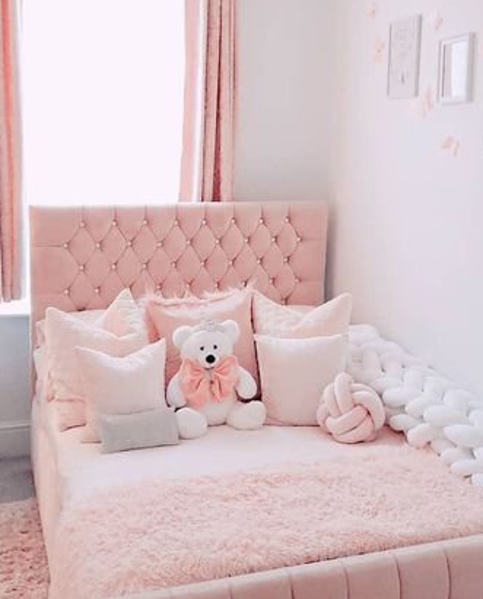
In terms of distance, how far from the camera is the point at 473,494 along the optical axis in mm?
2293

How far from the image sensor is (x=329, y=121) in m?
3.85

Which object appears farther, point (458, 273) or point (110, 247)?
point (110, 247)

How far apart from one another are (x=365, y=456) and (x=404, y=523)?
493 millimetres

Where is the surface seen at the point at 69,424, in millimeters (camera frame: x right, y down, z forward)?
(-622, 446, 2820)

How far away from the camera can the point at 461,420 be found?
2.58 meters

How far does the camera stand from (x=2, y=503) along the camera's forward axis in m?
3.27

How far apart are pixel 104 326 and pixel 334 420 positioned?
97 centimetres

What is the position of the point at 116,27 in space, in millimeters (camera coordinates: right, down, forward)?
(-579, -1253, 3429)

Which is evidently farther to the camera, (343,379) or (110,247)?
(110,247)

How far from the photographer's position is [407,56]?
3.08m

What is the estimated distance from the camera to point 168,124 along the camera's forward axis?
3599mm

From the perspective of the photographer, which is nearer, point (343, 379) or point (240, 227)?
point (343, 379)

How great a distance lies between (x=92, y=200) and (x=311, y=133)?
1168 mm

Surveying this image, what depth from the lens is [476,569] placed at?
2.00m

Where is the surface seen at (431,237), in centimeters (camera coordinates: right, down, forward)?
(75, -25, 304)

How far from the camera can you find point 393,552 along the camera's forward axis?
1.97 m

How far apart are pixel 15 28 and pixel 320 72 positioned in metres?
1.51

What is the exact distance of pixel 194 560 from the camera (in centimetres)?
189

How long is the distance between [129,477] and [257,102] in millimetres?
2065

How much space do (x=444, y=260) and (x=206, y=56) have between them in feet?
4.83
